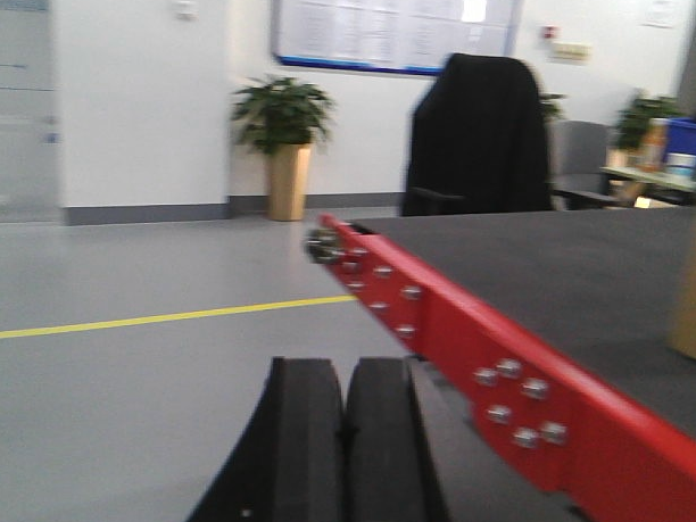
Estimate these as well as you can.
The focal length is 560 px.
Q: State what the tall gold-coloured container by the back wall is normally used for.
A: It is a planter, used for holding a growing or decorative plant.
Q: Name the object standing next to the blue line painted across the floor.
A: The line on the floor is yellow, not blue.
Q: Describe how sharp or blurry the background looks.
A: Slightly blurry and out of focus.
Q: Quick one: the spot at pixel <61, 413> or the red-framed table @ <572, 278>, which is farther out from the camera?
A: the spot at pixel <61, 413>
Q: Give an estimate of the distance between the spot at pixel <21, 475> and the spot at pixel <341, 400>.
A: about 164.6 cm
